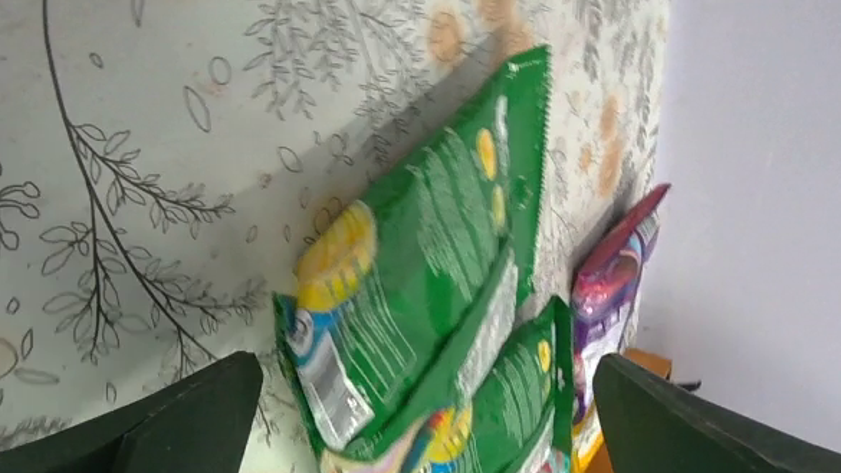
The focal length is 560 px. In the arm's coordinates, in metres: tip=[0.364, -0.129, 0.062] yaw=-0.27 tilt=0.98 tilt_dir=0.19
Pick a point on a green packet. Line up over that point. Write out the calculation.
Green packet: at (393, 276)
Going straight down, the gripper lands at: (361, 340)
Gap right in the image ≈ 0.018 m
Gap up in the image ≈ 0.012 m
Image right, in the arm's axes = (cos(yaw), sin(yaw)) = (cos(-0.27), sin(-0.27)) = (0.964, -0.267)
Image up, in the arm's axes = (-sin(yaw), cos(yaw)) = (0.267, 0.964)
Move = gap right * image right + gap up * image up = 0.018 * (0.964, -0.267) + 0.012 * (0.267, 0.964) = (0.021, 0.007) m
Target = tip + move = (0.364, -0.129) + (0.021, 0.007) = (0.385, -0.122) m
Length of the move = sqrt(0.021^2 + 0.007^2) = 0.022 m
Already lined up (within 0.02 m)? 0.022 >= 0.02, so no
